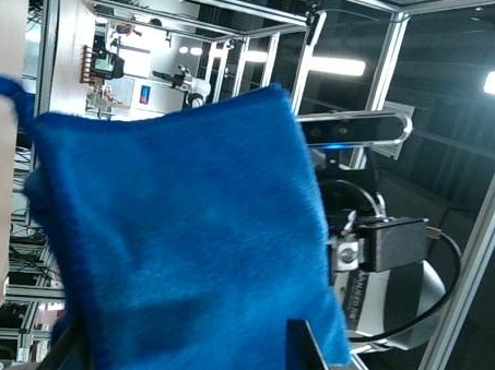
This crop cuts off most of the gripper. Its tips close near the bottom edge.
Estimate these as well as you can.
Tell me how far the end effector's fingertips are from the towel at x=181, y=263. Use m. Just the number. 0.037
